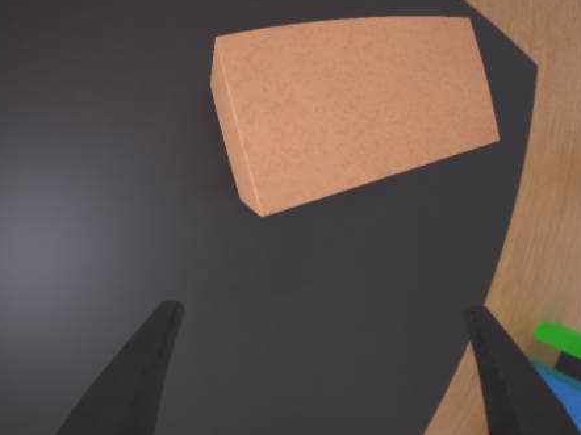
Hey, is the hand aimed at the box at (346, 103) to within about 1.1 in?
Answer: No.
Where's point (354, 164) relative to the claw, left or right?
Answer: Going by the photo, right.
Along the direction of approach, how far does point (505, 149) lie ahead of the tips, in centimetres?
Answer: 21.2 cm along the approach axis.
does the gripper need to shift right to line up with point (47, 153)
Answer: No.
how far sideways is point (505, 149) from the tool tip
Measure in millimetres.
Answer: Best guess: 183 mm to the right.
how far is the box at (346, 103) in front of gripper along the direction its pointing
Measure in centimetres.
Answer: Approx. 7.8 cm.
